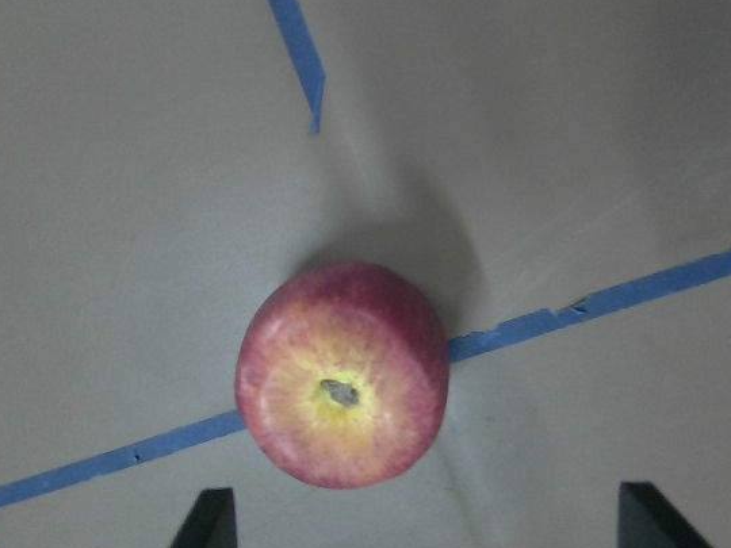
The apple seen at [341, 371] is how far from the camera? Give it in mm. That's 194 mm.
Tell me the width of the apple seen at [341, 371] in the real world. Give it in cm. I'd say 6.7 cm.
